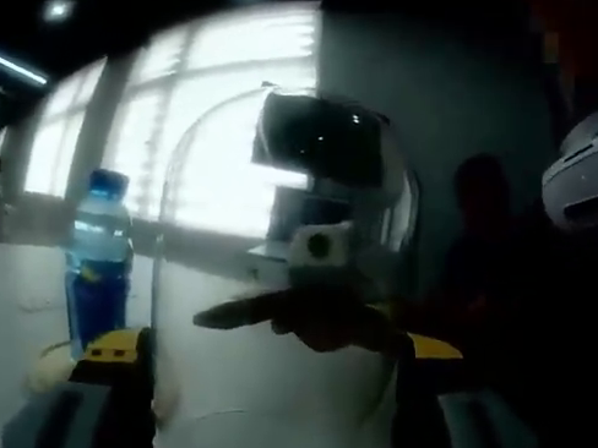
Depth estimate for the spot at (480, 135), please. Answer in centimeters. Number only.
113.0

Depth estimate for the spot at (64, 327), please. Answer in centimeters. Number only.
24.6

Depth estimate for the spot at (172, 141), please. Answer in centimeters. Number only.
160.4

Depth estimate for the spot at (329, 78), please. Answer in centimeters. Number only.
140.5

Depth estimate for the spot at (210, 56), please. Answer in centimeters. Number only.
163.5

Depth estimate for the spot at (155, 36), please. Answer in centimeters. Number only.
183.9

